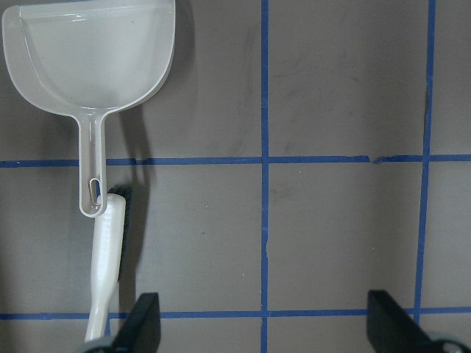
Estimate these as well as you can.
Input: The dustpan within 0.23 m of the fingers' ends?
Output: No
